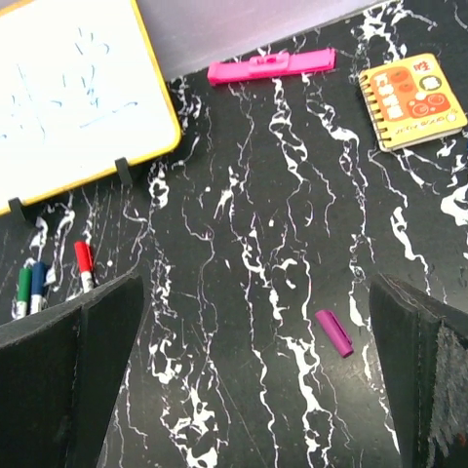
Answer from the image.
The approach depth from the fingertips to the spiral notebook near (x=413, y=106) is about 10.1 in.
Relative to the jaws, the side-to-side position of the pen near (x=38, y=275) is 10.3 in left.
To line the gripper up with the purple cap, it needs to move 2.3 in right.
